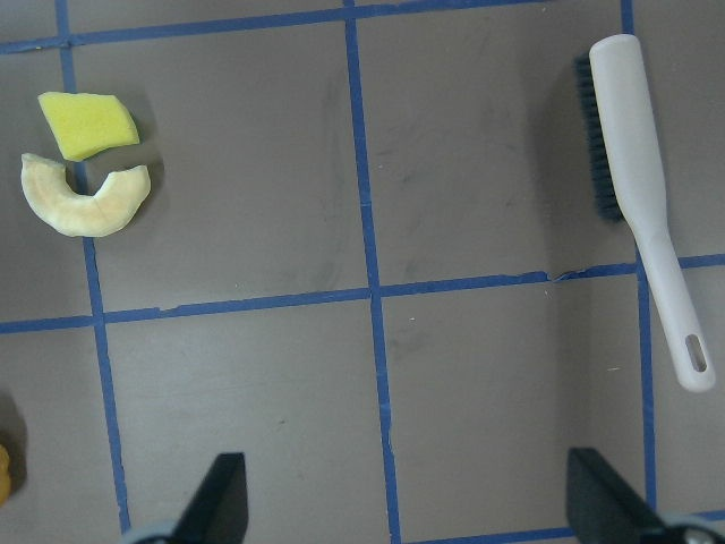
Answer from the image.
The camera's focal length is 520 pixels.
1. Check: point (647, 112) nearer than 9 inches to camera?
No
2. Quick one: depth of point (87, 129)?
16.8 inches
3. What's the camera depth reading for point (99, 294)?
18.2 inches
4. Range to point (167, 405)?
18.5 inches
